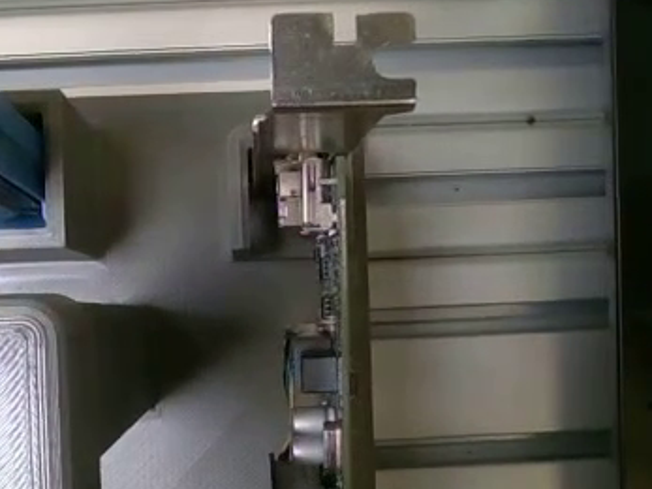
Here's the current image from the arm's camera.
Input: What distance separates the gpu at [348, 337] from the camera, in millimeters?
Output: 142
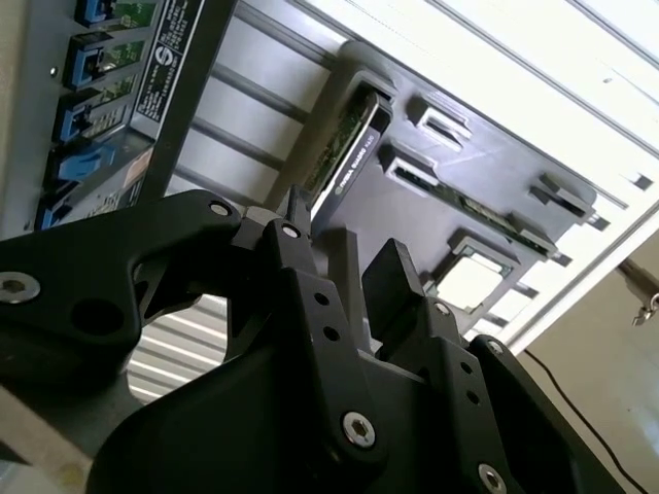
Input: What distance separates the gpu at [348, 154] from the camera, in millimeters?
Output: 211
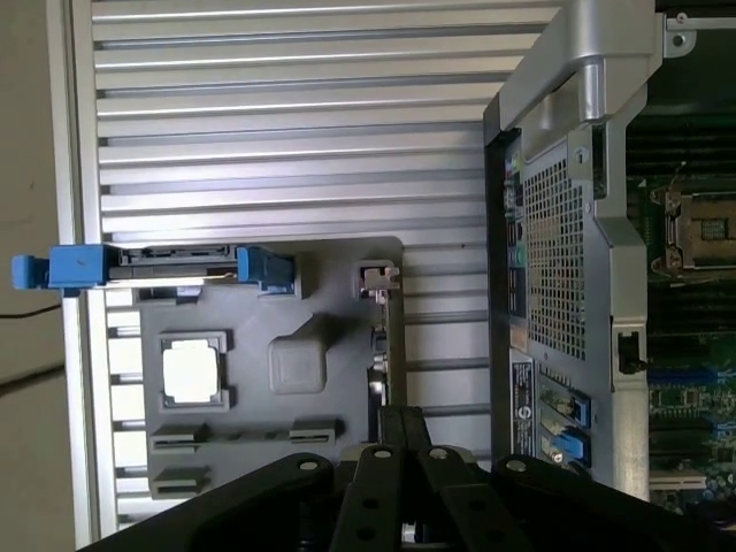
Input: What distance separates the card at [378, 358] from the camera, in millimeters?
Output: 305
